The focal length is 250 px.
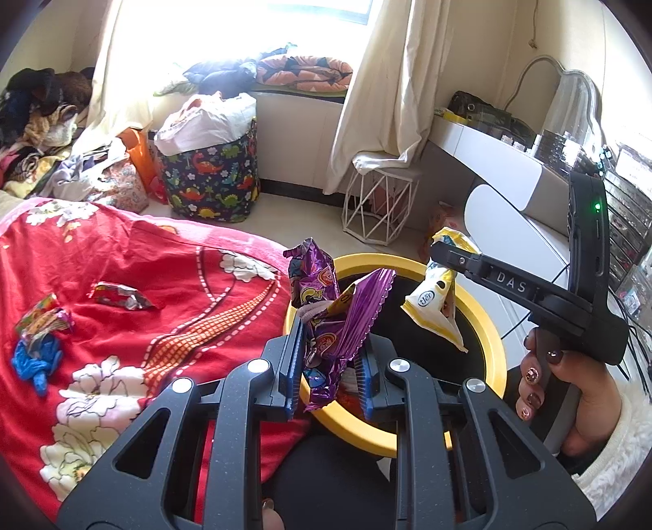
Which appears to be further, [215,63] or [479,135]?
[215,63]

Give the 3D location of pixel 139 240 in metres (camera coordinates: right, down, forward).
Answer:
(-0.246, -0.025, 0.264)

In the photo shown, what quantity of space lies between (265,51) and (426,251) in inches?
59.48

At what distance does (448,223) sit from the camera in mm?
1065

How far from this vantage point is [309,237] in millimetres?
1291

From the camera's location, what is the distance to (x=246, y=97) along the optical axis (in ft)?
3.424

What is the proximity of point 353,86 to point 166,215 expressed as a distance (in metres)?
1.194

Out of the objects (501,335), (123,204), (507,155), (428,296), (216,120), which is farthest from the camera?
(123,204)

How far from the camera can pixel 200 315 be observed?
0.791ft

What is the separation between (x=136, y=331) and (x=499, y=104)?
5.915 feet

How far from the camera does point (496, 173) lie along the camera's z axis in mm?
591

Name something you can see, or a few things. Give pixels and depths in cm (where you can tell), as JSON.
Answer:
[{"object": "yellow-rimmed bin", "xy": [489, 326], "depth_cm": 27.9}, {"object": "blue scrap", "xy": [35, 358]}, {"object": "white wire stool", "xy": [381, 203]}, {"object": "white dresser", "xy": [509, 175], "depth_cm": 52.4}, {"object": "crumpled purple snack wrapper", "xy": [326, 321], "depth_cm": 10.1}, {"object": "dinosaur-print basket", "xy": [212, 179], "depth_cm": 102.9}]

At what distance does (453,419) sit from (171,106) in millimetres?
1821

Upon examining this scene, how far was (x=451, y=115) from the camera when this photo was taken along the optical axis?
98.4 centimetres

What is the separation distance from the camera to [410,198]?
4.042 ft

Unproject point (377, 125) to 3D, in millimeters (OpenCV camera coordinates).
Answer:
(263, -682, 1134)

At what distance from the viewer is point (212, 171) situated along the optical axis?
1.001 m

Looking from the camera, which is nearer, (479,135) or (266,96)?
(479,135)
